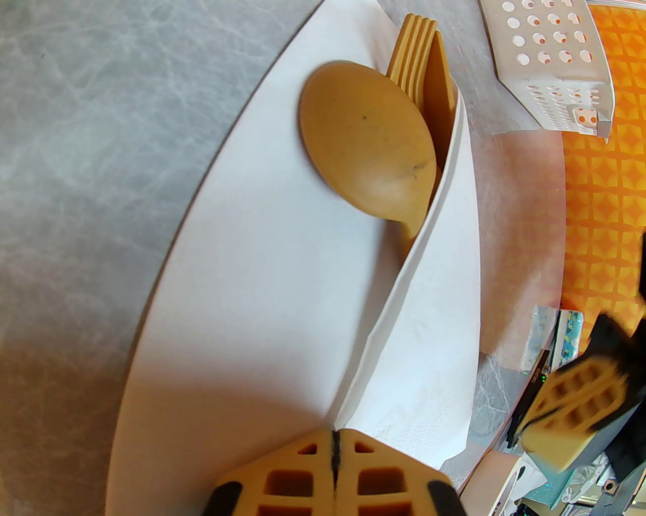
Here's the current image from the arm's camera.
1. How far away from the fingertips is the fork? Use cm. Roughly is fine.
11 cm.
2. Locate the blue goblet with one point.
Can't see any blue goblet.
